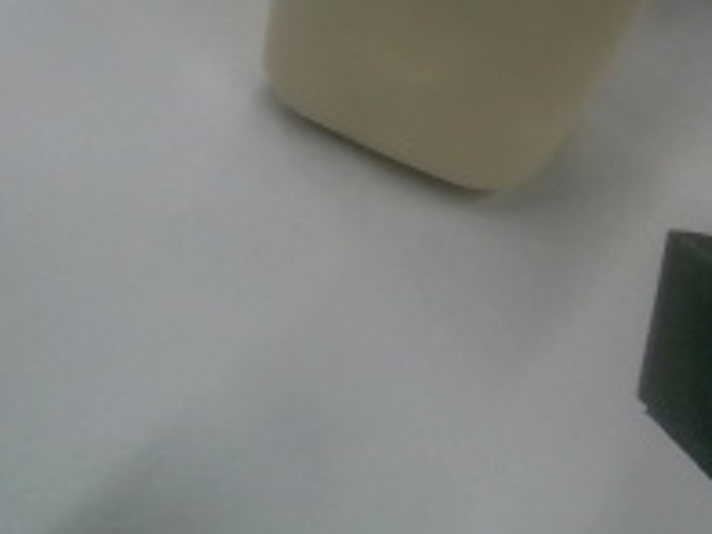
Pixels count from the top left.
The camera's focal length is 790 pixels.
Depth comparison of the point at <325, 52> and the point at <641, 245>: the farther is the point at <641, 245>.
The camera sees the point at <190, 45> at a depth of 228mm.
From the viewpoint of this photo, the point at <419, 1> is 174mm away.
